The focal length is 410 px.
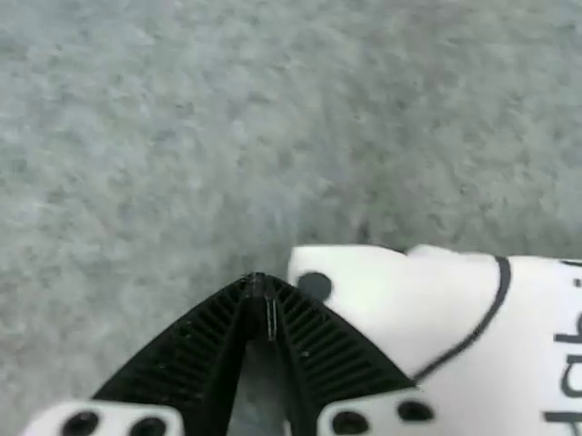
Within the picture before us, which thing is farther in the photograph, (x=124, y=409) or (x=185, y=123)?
(x=185, y=123)

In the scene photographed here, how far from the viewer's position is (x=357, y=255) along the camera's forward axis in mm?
122

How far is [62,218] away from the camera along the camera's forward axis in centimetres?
11.5

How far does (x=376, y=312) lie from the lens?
11.9 cm

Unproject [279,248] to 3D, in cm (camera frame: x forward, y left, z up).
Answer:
(12.4, 0.1, -1.0)

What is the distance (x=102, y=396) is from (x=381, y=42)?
0.13 meters

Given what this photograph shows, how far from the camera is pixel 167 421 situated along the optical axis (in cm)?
7.2

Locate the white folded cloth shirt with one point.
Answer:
(427, 318)

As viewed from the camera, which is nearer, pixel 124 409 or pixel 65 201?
pixel 124 409

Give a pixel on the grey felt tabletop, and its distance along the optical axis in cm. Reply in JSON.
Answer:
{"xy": [228, 119], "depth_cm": 12.6}

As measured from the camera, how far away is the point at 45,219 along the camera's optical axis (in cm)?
11.4

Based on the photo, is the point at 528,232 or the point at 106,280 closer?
the point at 106,280

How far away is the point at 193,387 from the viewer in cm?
8.4

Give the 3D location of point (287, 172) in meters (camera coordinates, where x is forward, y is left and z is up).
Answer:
(0.127, -0.002, 0.013)

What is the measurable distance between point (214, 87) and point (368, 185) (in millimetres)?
57

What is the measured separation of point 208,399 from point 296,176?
6.9 centimetres

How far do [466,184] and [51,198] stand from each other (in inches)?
5.00

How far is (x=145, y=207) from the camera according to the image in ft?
0.39

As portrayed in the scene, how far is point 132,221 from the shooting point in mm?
118
